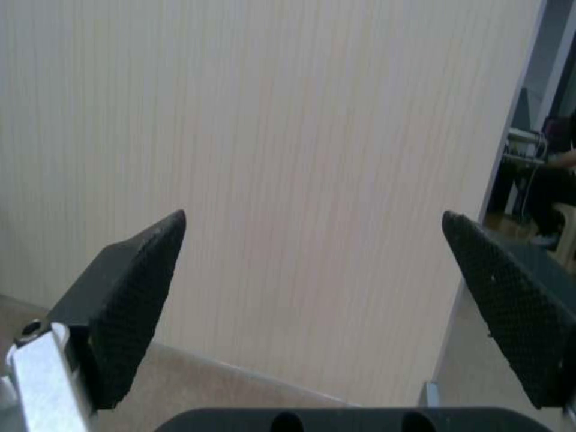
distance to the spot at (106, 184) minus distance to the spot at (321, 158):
9.5 centimeters.
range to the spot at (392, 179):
58.2 centimeters.
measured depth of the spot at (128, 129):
64.5 centimeters.
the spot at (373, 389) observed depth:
71.6 centimeters.
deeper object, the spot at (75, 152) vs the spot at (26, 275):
The spot at (26, 275).
